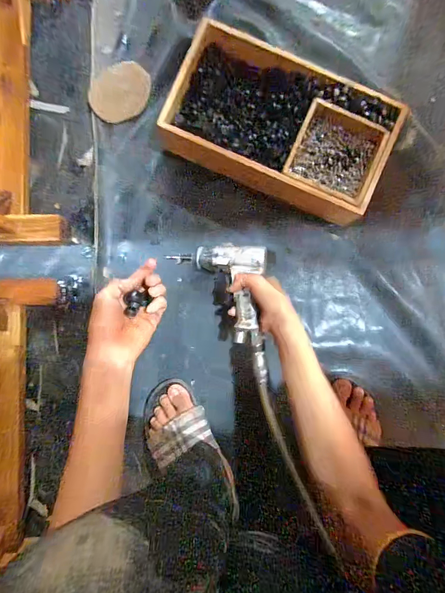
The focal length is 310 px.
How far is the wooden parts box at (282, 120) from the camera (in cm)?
54.1
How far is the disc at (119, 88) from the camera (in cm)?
55.4
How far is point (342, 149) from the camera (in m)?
0.503
